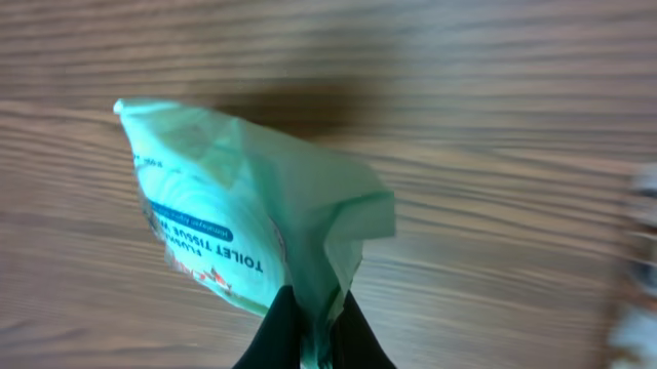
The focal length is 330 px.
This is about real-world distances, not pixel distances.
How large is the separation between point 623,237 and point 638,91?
3.00 inches

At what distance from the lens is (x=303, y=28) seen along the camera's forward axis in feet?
0.538

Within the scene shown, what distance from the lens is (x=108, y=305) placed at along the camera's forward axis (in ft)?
0.779

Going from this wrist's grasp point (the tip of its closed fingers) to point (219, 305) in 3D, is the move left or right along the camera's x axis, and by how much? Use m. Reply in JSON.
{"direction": "left", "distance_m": 0.072}

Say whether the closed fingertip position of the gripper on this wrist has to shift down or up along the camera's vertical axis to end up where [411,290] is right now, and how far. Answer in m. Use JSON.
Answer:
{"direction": "down", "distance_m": 0.031}

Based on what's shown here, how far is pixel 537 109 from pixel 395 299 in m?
0.132

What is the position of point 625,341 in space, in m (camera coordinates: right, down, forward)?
(0.177, 0.094, 0.195)

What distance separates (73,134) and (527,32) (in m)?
0.252

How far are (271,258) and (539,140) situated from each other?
5.75 inches

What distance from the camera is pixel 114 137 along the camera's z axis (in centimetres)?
19.5

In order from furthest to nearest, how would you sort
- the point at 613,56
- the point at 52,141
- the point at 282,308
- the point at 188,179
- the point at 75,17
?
the point at 52,141, the point at 75,17, the point at 613,56, the point at 188,179, the point at 282,308

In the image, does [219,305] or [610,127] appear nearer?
[610,127]

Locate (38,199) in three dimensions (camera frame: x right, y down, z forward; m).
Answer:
(-0.188, 0.011, 0.215)

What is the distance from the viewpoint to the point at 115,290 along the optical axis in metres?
0.232

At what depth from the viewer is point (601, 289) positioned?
18.7 cm

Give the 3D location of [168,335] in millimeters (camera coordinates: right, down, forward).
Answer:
(-113, 110, 239)

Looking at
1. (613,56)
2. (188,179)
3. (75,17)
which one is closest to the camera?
(188,179)

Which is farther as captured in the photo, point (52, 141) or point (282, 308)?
point (52, 141)

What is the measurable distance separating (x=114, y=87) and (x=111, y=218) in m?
0.084

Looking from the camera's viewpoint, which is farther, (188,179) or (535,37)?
(535,37)

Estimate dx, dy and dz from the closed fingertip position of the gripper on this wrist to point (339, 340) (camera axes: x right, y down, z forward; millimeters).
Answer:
(3, -4, -30)

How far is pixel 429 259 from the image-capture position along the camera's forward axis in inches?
7.66

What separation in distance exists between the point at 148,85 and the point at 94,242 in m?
0.116

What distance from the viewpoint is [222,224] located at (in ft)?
0.361

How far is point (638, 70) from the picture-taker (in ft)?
0.498

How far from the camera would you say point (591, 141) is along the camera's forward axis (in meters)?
0.164

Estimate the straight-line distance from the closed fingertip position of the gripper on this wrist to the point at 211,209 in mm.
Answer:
48
